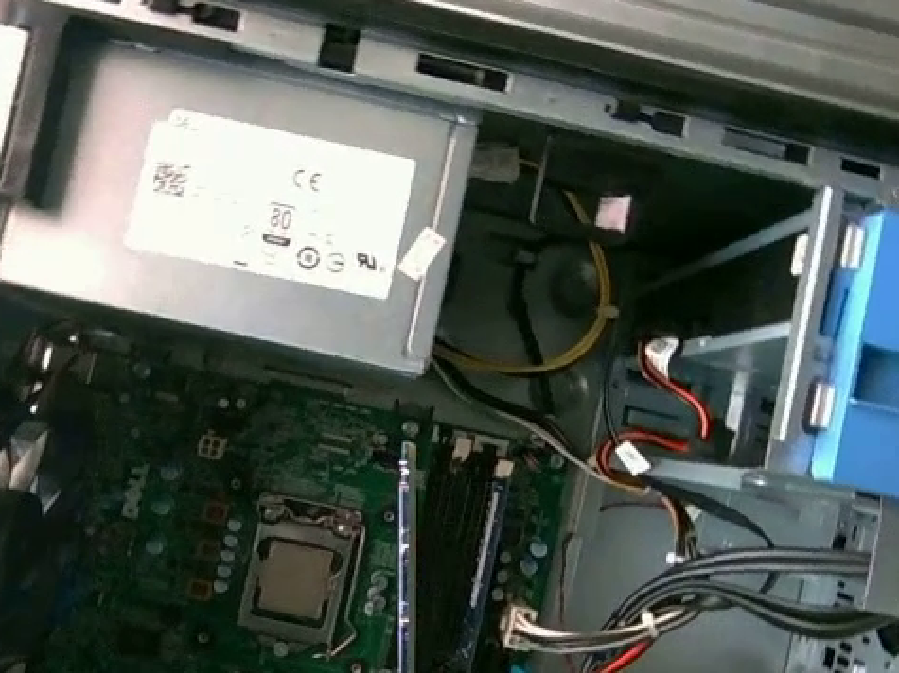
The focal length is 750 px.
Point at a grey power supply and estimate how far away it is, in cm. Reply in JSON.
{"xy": [271, 203], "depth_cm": 22.1}
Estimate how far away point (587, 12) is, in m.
0.206
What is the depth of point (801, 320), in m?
0.219
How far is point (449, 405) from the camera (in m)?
0.371
